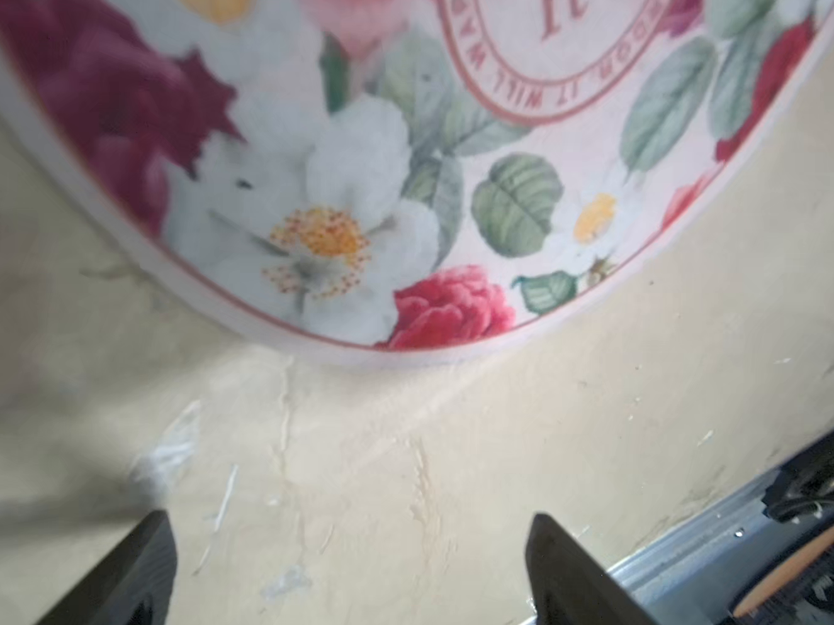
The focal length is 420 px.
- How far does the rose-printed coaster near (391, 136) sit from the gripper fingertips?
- About 8.0cm.
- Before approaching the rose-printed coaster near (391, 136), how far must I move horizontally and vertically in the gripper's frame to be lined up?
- Right: 0.4cm; up: 7.8cm.
